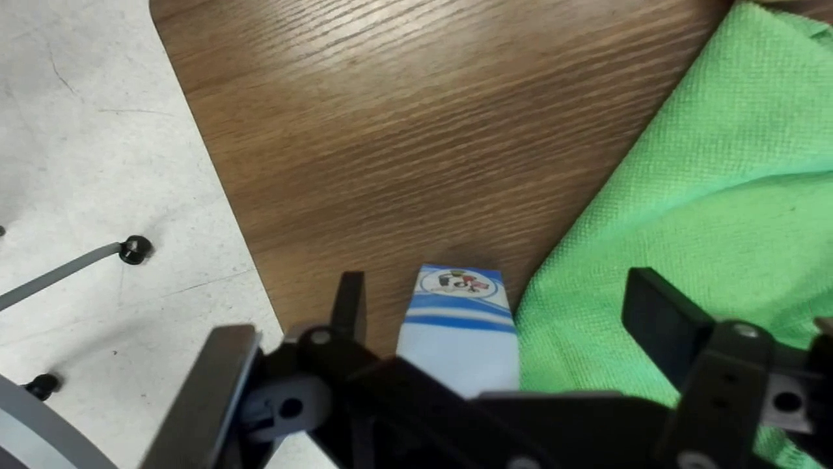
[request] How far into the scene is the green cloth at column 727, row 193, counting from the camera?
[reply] The depth is 0.197 m.
